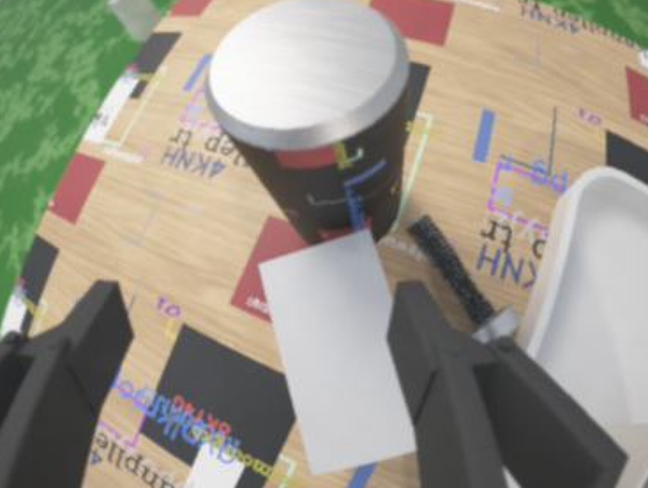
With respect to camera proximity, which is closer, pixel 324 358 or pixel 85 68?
pixel 324 358

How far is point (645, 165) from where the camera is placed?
0.631 feet

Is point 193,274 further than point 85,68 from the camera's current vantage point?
No

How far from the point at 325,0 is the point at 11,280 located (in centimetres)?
148.2

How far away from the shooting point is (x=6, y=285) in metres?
1.021

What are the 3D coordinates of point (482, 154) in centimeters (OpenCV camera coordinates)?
(9.9, -5.5, 21.3)

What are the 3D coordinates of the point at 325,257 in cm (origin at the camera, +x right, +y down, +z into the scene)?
(0.1, 0.6, 15.5)

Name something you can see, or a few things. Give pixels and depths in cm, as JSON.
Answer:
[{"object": "block", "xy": [338, 352], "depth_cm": 14.4}, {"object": "tray", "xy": [632, 327], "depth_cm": 16.6}, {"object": "can", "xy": [318, 112], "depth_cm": 9.4}, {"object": "cup", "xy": [640, 462], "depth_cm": 9.4}, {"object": "bolt", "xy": [461, 282], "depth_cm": 17.4}]

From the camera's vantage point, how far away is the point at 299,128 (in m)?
0.094

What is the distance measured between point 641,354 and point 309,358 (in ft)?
0.656

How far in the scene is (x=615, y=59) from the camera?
0.217m

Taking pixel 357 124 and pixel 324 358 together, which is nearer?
pixel 357 124

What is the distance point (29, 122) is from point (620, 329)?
76.88 inches

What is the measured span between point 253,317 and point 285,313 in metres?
0.062

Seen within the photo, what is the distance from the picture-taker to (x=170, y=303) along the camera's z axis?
217 millimetres

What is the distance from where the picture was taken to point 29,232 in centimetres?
106.3

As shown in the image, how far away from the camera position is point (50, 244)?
248mm

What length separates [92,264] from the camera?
0.235m
